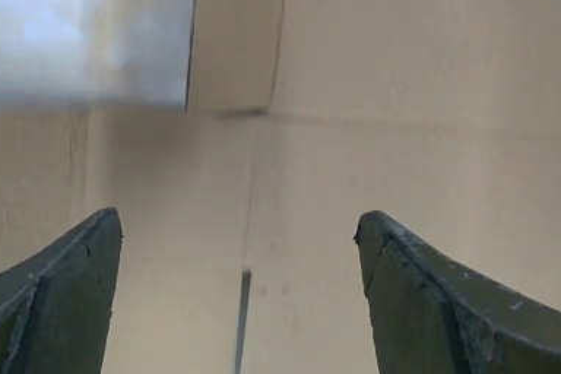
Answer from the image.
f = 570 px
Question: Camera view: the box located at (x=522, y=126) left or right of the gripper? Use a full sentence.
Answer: Compared with the jaws, the box is off to the right.

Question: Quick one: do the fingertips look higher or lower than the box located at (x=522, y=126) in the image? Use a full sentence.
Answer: The fingertips are lower in the image.

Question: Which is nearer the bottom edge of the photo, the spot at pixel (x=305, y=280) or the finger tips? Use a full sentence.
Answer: The spot at pixel (x=305, y=280) is closer to the bottom edge than the finger tips.

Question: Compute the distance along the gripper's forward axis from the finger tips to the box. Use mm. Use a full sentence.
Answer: The remaining forward travel before the fingers are even with the box is 96 millimeters.

